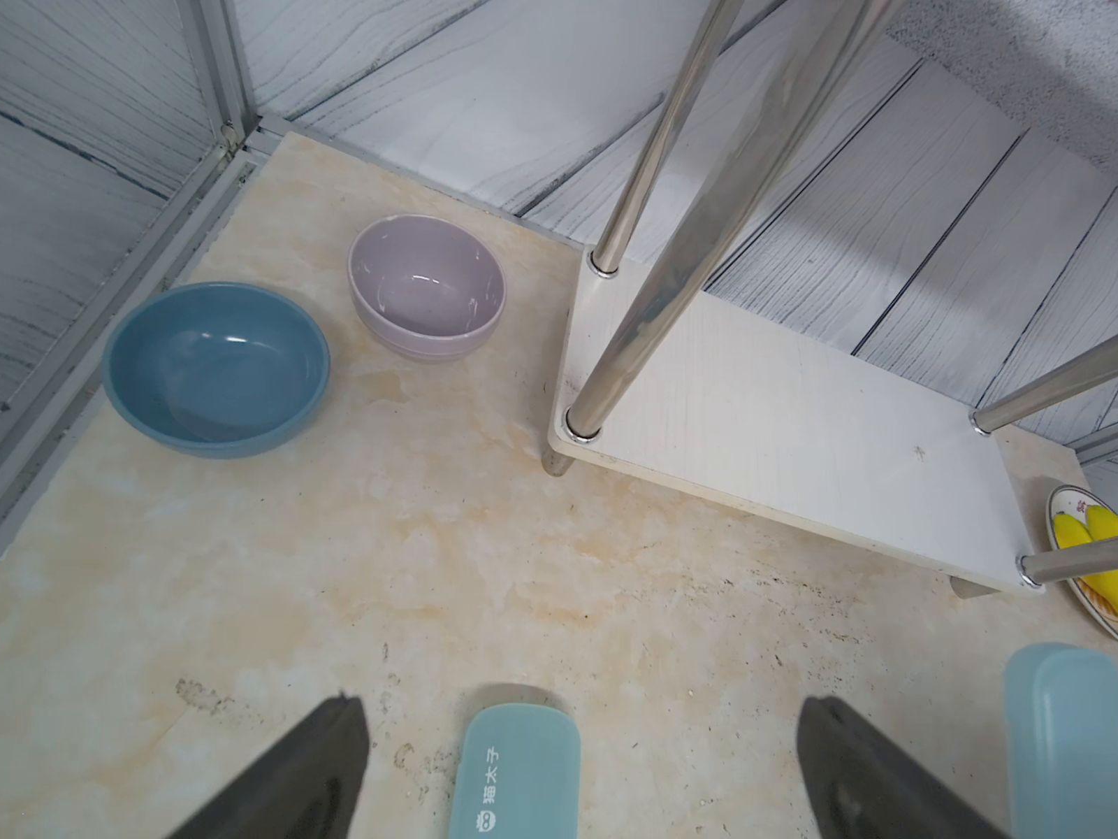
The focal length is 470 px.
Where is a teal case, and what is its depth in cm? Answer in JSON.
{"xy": [517, 791], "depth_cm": 27.6}
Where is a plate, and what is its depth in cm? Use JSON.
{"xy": [1071, 499], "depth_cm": 59.9}
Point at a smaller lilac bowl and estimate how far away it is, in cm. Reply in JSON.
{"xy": [428, 281], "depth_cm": 39.0}
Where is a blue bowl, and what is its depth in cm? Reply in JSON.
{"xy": [214, 371], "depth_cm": 31.9}
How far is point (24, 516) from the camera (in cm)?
27.0
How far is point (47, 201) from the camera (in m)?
0.309
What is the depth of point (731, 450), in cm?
37.6
